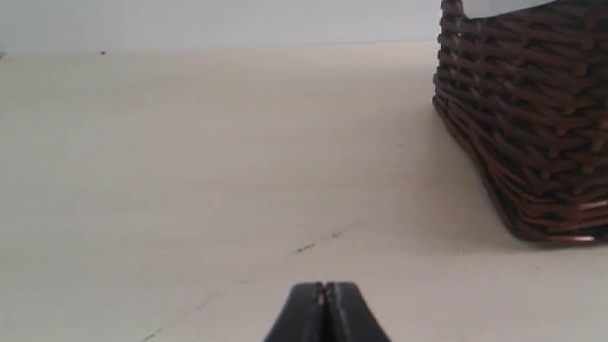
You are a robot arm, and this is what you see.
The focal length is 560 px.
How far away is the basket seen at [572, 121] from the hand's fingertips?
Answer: roughly 11.0 in
